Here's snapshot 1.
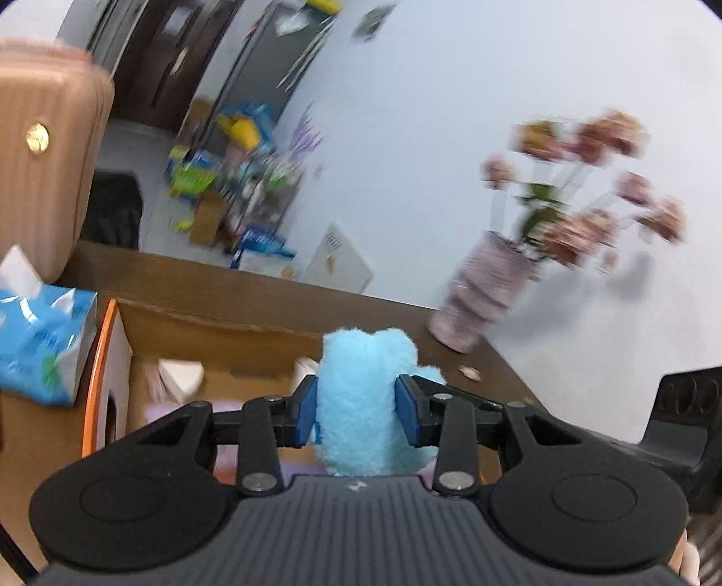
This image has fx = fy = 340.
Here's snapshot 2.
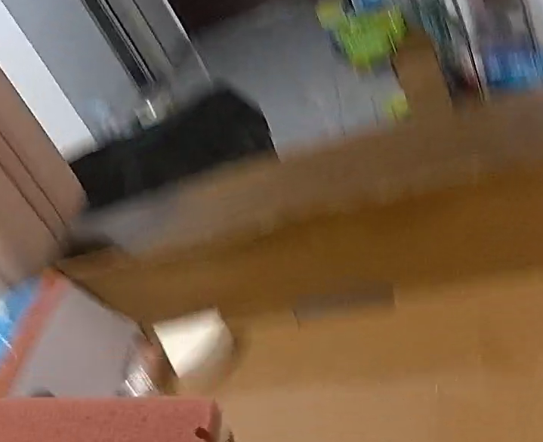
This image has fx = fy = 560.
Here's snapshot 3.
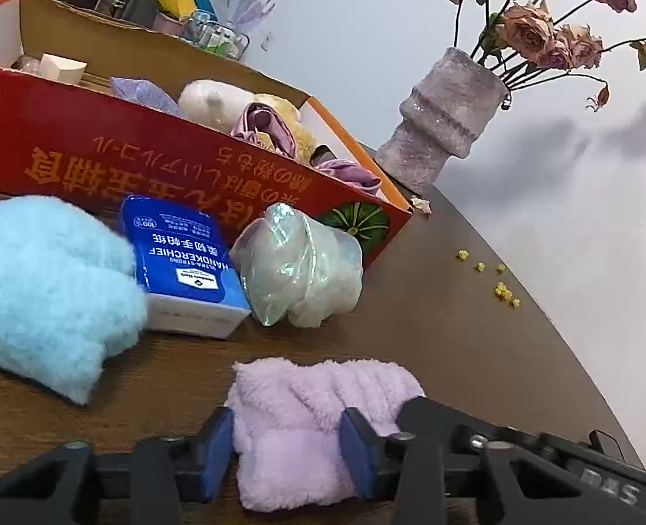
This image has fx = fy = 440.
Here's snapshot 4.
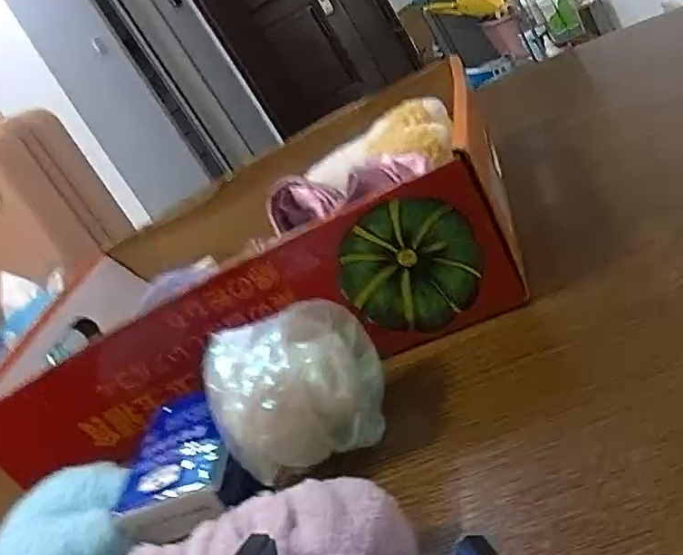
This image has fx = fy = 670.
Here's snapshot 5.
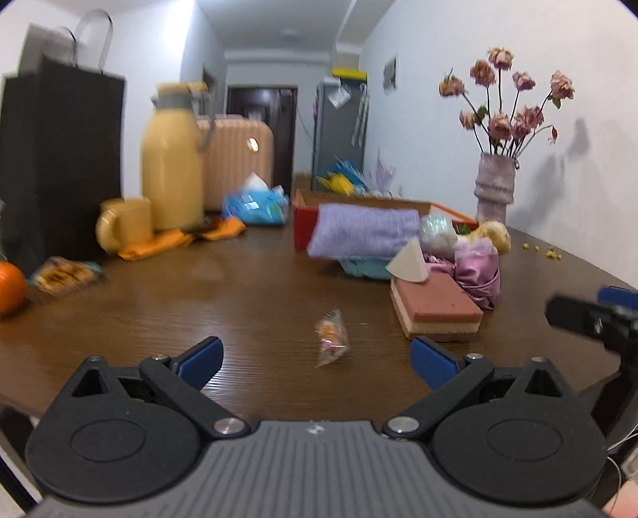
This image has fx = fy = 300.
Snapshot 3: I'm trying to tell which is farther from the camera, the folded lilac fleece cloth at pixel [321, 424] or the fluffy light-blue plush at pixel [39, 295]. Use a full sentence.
Of the folded lilac fleece cloth at pixel [321, 424] and the fluffy light-blue plush at pixel [39, 295], the one with the larger depth is the folded lilac fleece cloth.
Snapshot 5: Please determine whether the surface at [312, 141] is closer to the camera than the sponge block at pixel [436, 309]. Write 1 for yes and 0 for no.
0
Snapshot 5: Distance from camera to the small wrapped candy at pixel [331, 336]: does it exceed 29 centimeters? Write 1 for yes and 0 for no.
0
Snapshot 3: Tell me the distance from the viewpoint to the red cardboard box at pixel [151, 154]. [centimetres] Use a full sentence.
From the lens, the red cardboard box at pixel [151, 154] is about 20.3 centimeters away.
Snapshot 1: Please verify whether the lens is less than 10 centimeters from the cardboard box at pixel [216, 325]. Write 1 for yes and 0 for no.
0
